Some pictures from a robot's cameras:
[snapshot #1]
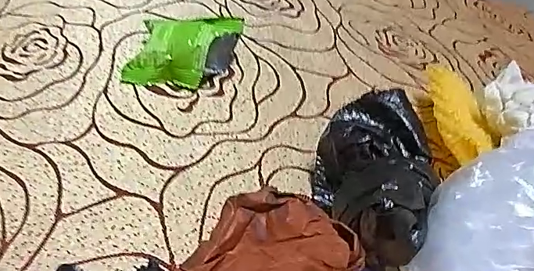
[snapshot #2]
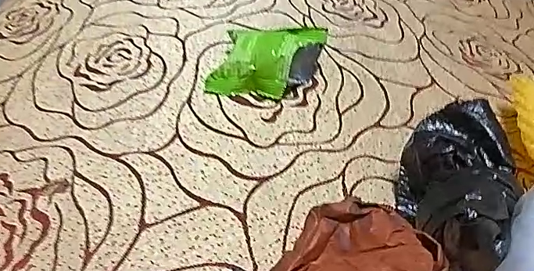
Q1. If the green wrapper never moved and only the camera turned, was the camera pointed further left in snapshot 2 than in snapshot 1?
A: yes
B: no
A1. A: yes

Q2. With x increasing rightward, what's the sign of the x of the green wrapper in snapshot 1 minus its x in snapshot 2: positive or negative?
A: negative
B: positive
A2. A: negative

